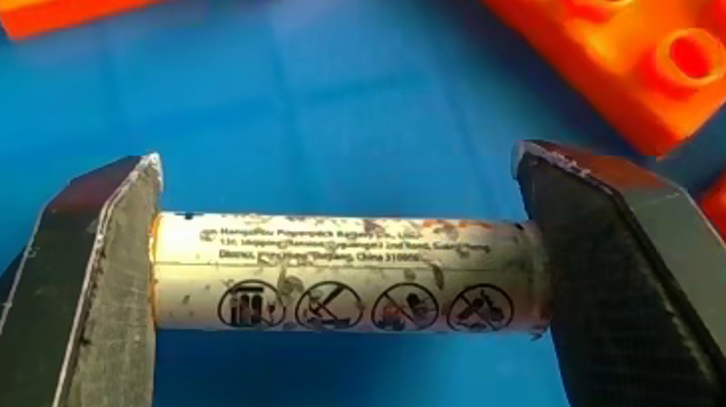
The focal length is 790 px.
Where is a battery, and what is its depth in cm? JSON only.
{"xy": [350, 278], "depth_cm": 9.1}
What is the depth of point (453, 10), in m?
0.118
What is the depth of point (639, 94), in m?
0.105
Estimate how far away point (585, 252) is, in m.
0.083
